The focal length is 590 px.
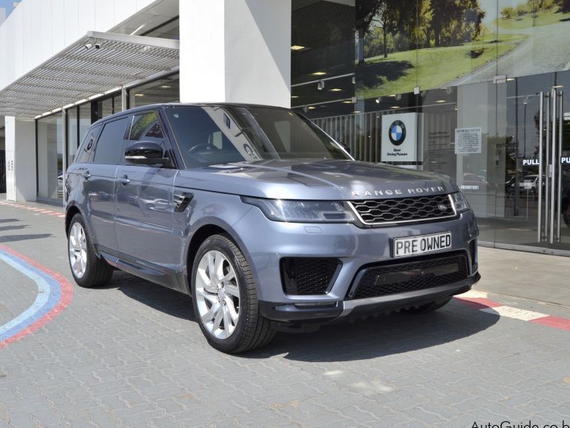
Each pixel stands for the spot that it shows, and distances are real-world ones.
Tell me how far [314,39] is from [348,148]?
25.5ft

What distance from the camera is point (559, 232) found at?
9024 millimetres

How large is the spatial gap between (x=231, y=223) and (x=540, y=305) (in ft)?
11.0

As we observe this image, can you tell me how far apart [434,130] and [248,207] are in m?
7.76

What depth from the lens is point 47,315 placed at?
17.7 feet

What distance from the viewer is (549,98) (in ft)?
29.8

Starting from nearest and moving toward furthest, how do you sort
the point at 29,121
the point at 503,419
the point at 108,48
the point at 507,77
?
the point at 503,419
the point at 507,77
the point at 108,48
the point at 29,121

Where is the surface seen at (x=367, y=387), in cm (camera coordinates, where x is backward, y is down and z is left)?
(-344, 101, -48)

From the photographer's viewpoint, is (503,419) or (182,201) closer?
(503,419)

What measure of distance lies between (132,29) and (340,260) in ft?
45.5

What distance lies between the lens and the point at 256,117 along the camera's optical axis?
206 inches

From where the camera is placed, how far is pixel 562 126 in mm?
8909

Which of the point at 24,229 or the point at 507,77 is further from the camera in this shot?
the point at 24,229

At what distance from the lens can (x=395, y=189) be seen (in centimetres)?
387

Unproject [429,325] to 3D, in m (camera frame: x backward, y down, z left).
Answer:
(-4.73, 0.89, -1.15)

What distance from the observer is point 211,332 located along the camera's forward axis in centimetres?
417

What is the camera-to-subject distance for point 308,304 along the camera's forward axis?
3614 millimetres

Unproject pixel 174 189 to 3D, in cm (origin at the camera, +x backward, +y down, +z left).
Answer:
(-451, -19, 84)

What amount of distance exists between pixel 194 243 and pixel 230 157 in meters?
0.78

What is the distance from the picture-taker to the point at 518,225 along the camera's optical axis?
9596mm

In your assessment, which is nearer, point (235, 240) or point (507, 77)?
point (235, 240)

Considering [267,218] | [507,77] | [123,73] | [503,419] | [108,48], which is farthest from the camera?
[123,73]

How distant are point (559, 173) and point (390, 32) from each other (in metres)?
4.43
